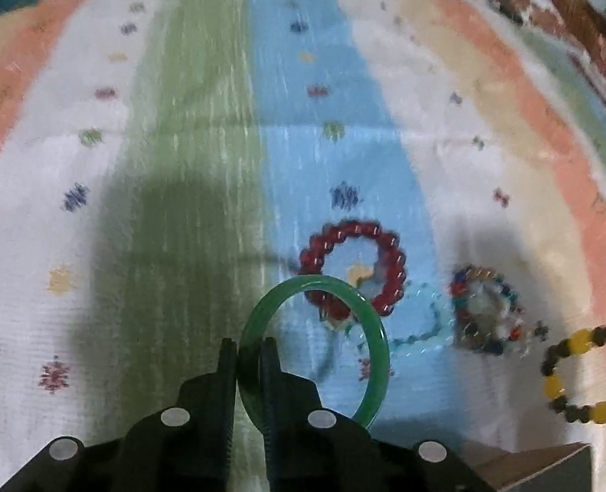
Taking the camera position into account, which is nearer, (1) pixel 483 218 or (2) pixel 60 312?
(2) pixel 60 312

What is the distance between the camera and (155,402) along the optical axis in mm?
162

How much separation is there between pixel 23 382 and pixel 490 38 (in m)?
0.693

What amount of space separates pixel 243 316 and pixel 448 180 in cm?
19.3

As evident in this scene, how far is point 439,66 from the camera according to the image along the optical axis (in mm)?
358

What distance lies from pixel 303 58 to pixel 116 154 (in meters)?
0.201

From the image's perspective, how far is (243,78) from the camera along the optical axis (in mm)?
291

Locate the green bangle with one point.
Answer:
(378, 346)

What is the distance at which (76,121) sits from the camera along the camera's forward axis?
0.777ft

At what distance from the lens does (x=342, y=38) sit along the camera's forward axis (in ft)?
1.142

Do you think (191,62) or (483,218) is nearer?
(483,218)

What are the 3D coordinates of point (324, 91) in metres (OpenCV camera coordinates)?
(0.022, -0.137, 0.298)

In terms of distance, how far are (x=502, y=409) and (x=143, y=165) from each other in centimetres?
30.2

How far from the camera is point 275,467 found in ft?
0.209

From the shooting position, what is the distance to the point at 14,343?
15.6 cm

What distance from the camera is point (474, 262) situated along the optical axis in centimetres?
24.2

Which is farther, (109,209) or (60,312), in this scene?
(109,209)

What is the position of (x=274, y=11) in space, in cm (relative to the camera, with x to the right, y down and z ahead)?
(-2.2, -27.6, 35.7)
